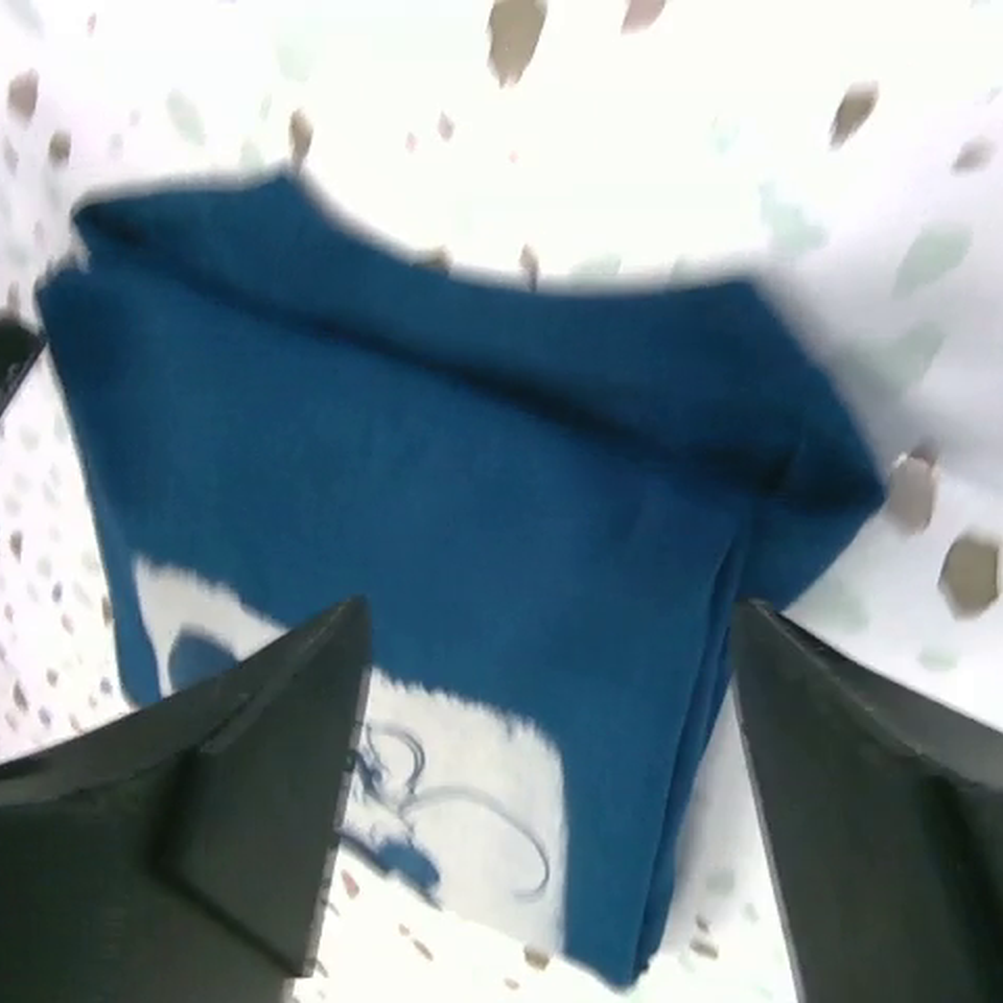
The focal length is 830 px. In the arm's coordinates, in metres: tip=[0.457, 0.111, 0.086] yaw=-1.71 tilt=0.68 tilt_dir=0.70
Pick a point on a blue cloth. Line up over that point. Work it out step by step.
Blue cloth: at (550, 481)
Spot straight below the gripper: (665, 509)
Error right in the image ≈ -0.034 m
Error up in the image ≈ -0.002 m
Image right, in the arm's axes = (cos(yaw), sin(yaw)) = (cos(-1.71), sin(-1.71)) = (-0.139, -0.990)
Image up, in the arm's axes = (-sin(yaw), cos(yaw)) = (0.990, -0.139)
Move = error right × image right + error up × image up = -0.034 × (-0.139, -0.990) + (-0.002) × (0.990, -0.139) = (0.003, 0.034) m
Target = tip + move = (0.457, 0.111) + (0.003, 0.034) = (0.460, 0.145) m
Distance to move = √(0.003² + 0.034²) = 0.034 m
Lined up already (within 0.02 m)? 0.034 ≥ 0.02, so no
